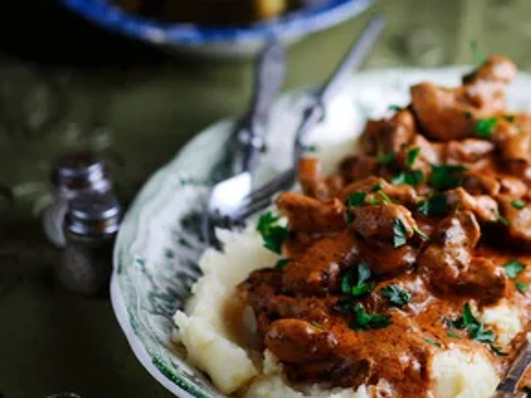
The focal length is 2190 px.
distance from camera to the silver fork near (x=311, y=120) (meters):
1.048
range the mashed potato near (x=447, y=365) to the silver fork near (x=311, y=120) (meters):
0.200
